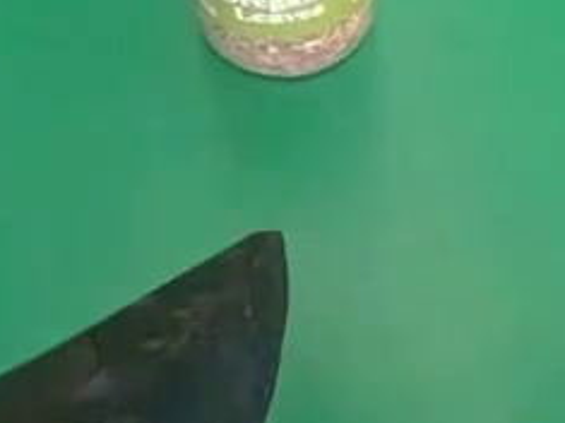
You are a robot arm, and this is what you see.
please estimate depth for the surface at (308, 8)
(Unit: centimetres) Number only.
16.9
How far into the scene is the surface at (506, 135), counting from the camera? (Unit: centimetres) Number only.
18.5
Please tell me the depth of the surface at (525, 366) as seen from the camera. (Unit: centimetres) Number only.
16.7
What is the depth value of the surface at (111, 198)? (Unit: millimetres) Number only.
191
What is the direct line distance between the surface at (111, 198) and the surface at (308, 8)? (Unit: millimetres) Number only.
64
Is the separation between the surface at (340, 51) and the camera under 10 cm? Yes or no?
No.
